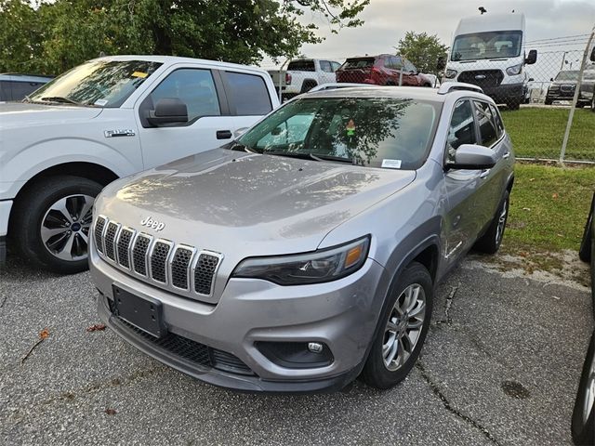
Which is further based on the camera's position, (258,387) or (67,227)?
(67,227)

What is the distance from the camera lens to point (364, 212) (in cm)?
212

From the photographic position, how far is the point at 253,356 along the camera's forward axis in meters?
1.92

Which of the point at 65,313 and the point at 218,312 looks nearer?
the point at 218,312

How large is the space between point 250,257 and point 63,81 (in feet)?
13.0

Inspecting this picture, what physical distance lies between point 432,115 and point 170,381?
2.44 m

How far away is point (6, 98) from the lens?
755 cm

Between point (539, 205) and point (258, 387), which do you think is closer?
point (258, 387)

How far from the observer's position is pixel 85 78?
178 inches

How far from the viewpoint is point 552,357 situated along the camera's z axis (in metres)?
2.89

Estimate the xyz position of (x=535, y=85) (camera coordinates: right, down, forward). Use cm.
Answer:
(667, -388, 1219)

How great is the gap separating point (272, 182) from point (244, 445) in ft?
4.54

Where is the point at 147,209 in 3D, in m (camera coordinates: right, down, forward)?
(-0.78, -0.07, 2.25)

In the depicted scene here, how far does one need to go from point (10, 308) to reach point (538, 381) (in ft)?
12.1

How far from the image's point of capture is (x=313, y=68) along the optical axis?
52.5 ft

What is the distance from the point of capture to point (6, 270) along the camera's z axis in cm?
391

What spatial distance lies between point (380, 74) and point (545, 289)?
40.4ft

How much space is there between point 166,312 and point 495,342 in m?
2.27

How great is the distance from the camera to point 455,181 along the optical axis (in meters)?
2.91

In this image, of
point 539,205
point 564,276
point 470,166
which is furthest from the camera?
point 539,205

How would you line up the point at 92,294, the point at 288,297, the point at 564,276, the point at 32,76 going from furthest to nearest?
the point at 32,76
the point at 564,276
the point at 92,294
the point at 288,297

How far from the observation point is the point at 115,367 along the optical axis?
8.65 ft

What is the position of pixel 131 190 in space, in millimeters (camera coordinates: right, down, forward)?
(-976, -194, 2553)
